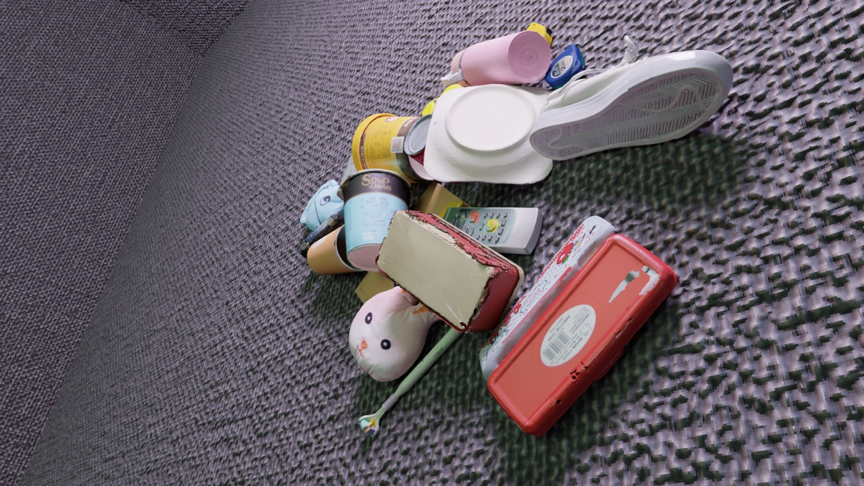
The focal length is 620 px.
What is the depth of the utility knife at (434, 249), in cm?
83.9
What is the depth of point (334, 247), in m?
0.95
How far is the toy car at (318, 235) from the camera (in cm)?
106.8
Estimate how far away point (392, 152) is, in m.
0.88
